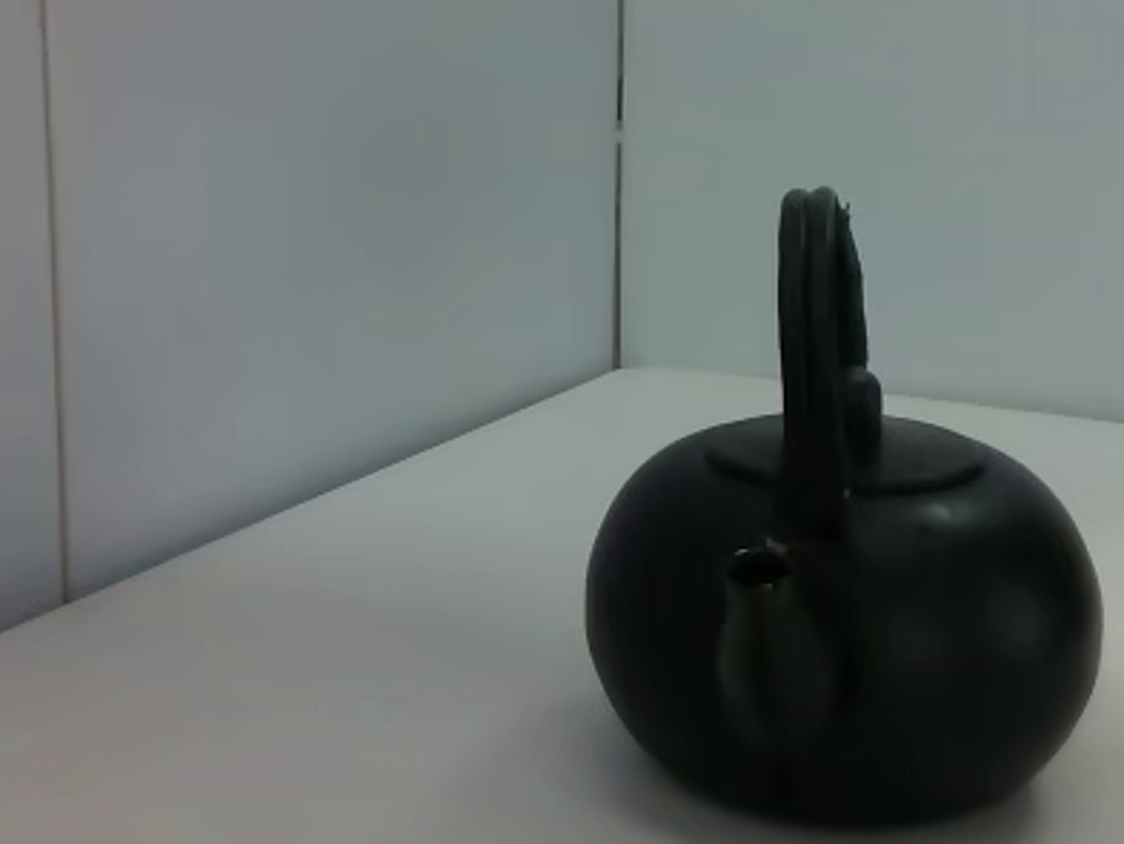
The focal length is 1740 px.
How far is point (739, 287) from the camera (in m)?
0.931
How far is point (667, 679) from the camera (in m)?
0.431
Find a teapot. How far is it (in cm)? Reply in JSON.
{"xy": [845, 645], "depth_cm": 41.0}
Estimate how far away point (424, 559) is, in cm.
65.5
